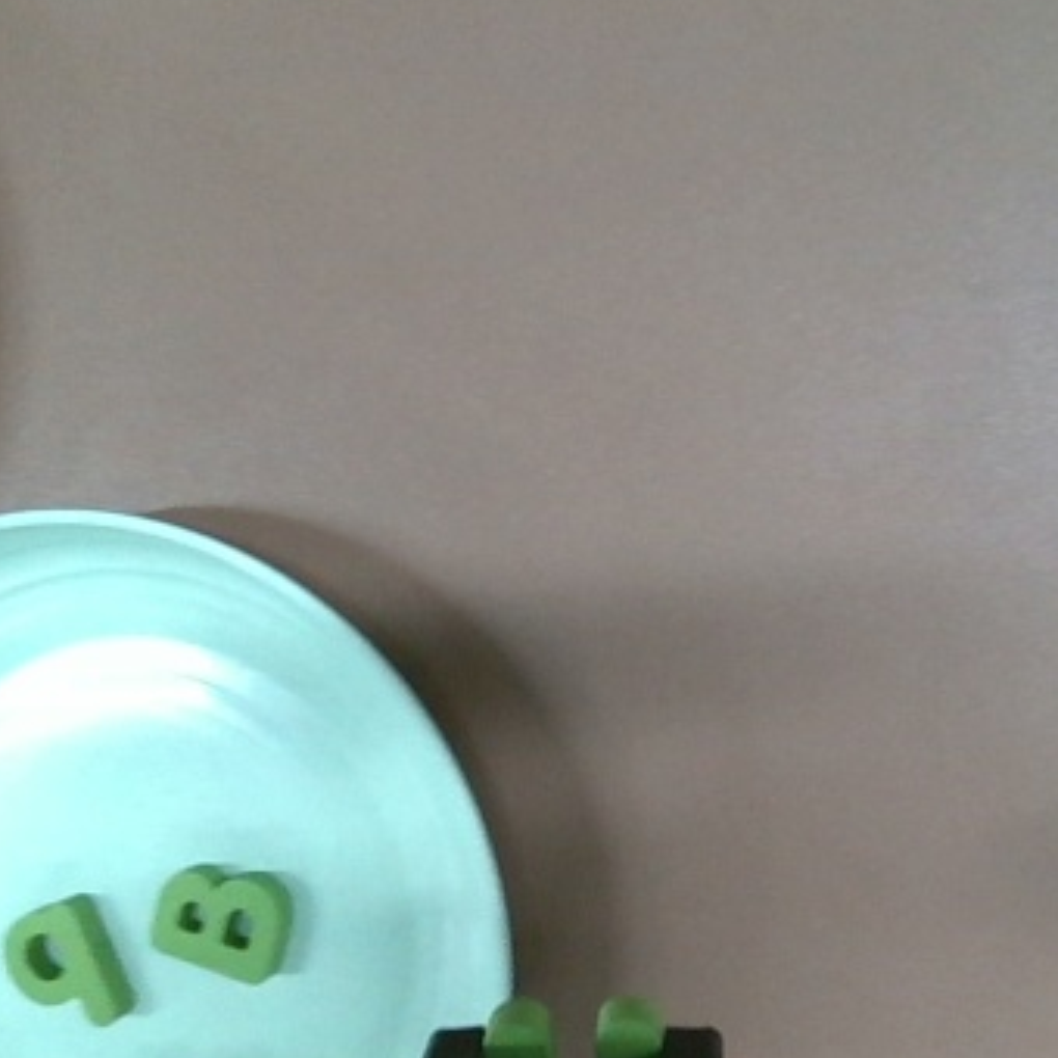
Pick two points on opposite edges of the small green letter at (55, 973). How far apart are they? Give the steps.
Physical span ≈ 2.5 cm
Opposite edges: (22, 988), (114, 949)
Apparent span = √((114 − 22)² + (988 − 949)²) = 100 px
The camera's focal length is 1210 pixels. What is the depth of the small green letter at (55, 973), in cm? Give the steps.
Depth = focal length × physical span ÷ apparent span = 1210 × 2.5 ÷ 100 = 30.2 cm
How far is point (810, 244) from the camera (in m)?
0.255
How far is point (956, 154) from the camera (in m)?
0.248
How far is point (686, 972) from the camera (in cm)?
27.7
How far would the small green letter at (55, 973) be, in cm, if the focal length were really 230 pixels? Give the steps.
Depth = focal length × physical span ÷ apparent span = 230 × 2.5 ÷ 100 = 5.8 cm
